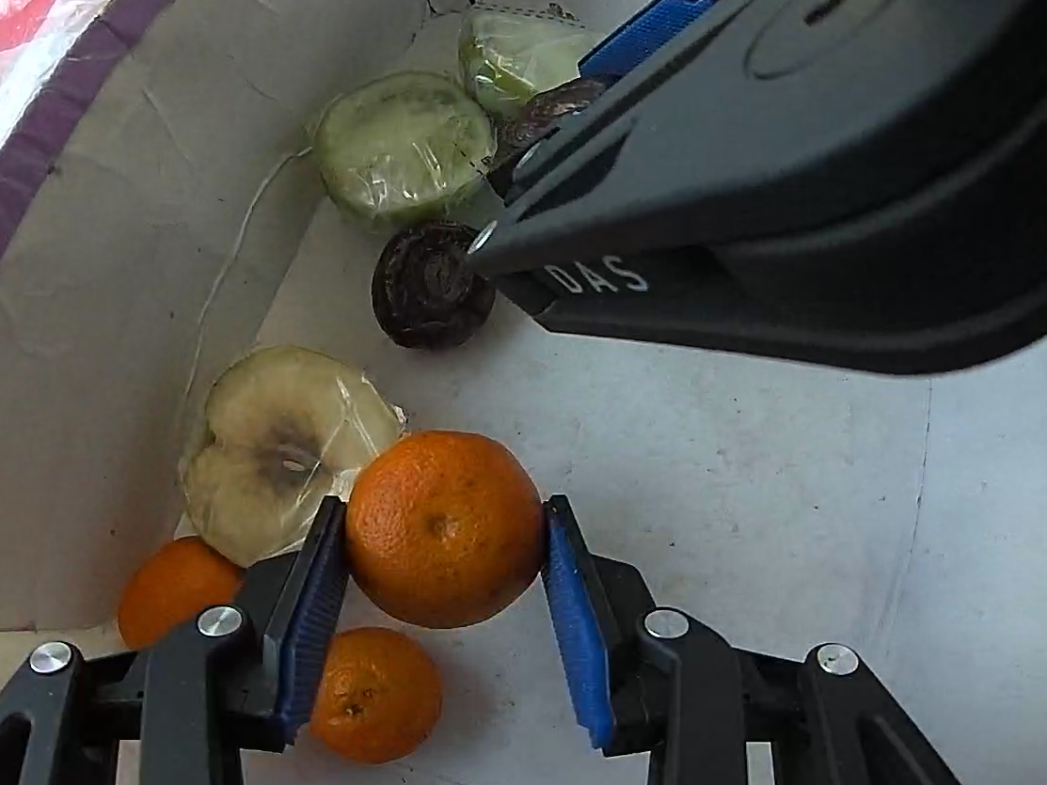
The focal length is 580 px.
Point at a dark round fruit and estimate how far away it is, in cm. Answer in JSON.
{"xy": [432, 286], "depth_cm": 16.5}
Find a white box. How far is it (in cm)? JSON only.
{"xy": [88, 274], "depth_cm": 12.1}
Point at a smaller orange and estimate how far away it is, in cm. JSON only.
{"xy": [375, 693], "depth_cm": 12.4}
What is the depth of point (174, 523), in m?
0.169
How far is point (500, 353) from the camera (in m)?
0.178
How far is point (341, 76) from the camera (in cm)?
19.5
